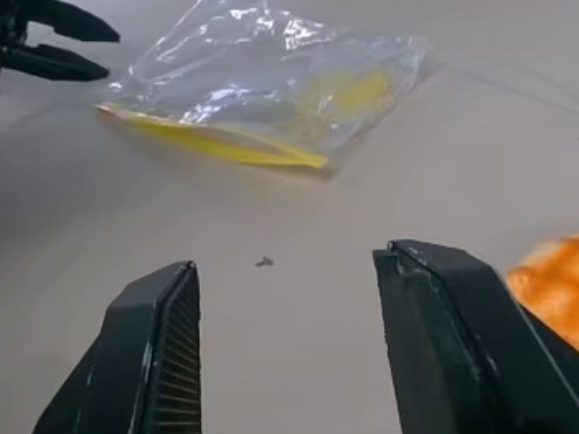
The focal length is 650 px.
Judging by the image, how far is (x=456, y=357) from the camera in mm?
68

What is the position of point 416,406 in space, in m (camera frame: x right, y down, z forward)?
(0.015, 0.022, 0.078)

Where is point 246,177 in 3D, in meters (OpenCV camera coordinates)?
(-0.026, -0.024, 0.391)

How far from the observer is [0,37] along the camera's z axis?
0.443m

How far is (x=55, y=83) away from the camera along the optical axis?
52.8 cm

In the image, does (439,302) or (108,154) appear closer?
(439,302)

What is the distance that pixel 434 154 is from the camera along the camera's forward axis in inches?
15.03

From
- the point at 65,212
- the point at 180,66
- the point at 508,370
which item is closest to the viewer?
the point at 508,370

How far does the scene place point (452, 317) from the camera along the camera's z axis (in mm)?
71

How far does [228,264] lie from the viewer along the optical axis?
0.330 m

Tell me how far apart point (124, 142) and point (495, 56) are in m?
0.256

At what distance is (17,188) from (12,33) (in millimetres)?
119

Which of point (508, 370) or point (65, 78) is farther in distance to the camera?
point (65, 78)

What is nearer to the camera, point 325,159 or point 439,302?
point 439,302

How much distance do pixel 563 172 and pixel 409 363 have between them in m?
0.302

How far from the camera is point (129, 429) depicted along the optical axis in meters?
0.062

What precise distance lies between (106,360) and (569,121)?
1.209 ft

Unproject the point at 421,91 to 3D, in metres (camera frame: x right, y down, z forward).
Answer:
(0.084, -0.081, 0.432)

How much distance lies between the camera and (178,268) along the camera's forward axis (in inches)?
3.58

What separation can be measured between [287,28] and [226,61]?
0.208 feet

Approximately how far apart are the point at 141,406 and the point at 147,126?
40.3 cm

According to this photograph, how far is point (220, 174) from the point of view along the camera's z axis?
398mm

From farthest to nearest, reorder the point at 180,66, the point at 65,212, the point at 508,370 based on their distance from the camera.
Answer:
the point at 180,66 > the point at 65,212 > the point at 508,370
